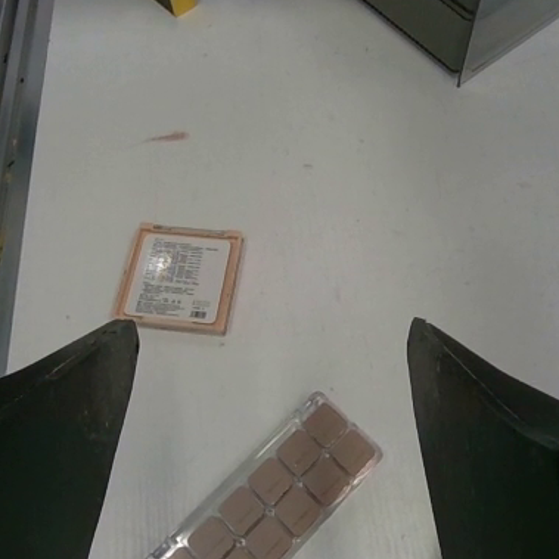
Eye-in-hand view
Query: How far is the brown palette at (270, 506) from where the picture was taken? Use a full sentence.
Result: From the viewpoint of this photo, the brown palette at (270, 506) is 0.302 m away.
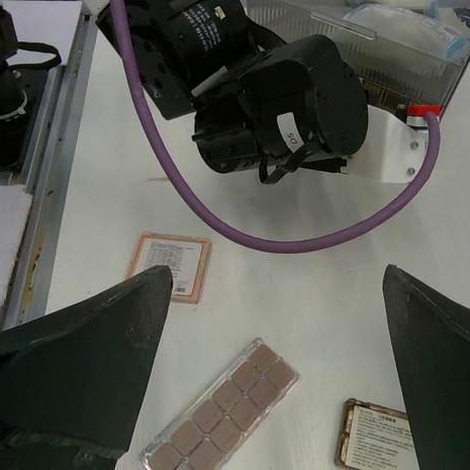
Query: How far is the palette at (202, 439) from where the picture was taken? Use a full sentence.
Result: From the viewpoint of this photo, the palette at (202, 439) is 0.304 m away.
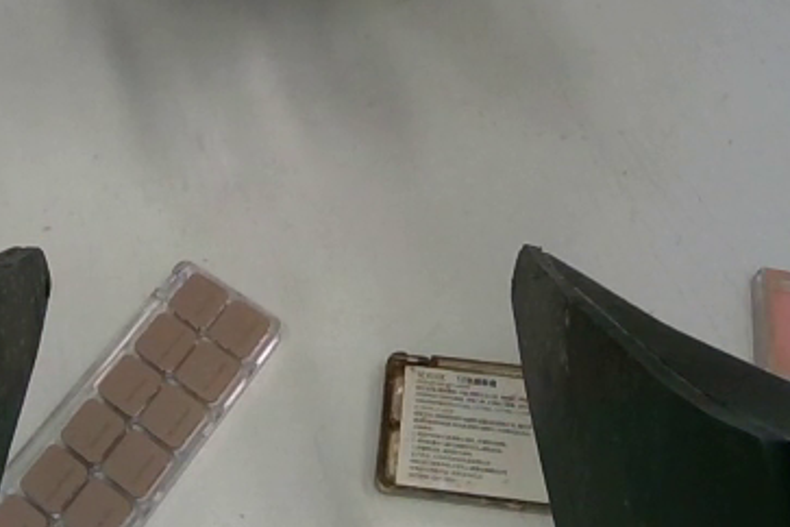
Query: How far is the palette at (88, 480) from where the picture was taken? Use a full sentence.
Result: From the viewpoint of this photo, the palette at (88, 480) is 0.309 m away.
